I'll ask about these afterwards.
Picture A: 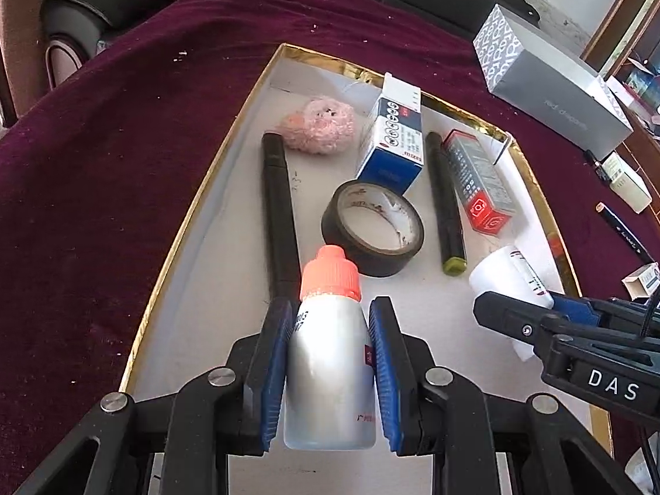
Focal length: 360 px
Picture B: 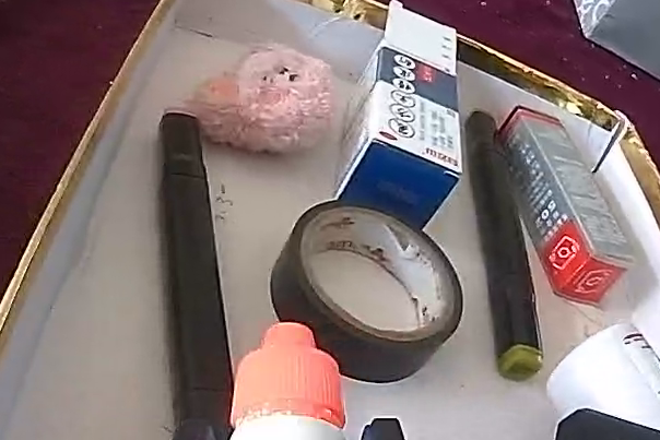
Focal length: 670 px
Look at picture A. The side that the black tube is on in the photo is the right.
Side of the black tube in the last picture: right.
